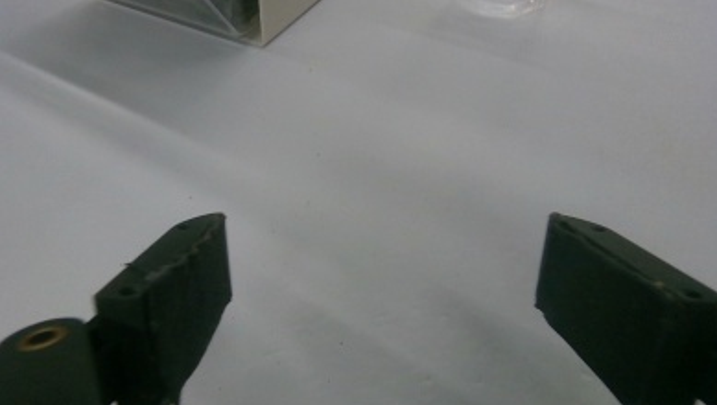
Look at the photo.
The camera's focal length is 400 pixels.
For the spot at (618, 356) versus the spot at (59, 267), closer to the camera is the spot at (618, 356).
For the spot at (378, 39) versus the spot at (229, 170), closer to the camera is the spot at (229, 170).
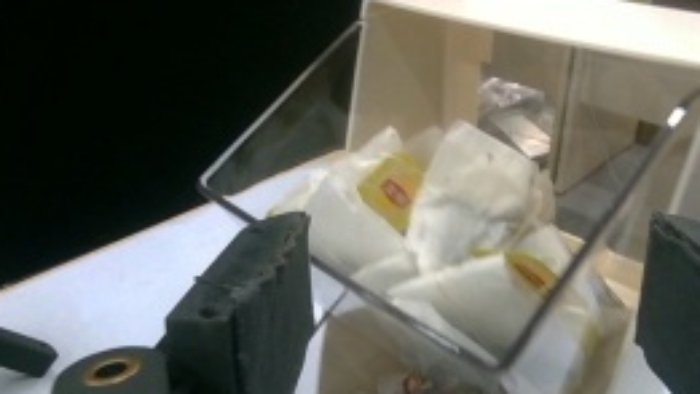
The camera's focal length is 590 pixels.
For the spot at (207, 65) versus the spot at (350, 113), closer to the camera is the spot at (350, 113).
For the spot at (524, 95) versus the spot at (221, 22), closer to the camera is the spot at (524, 95).
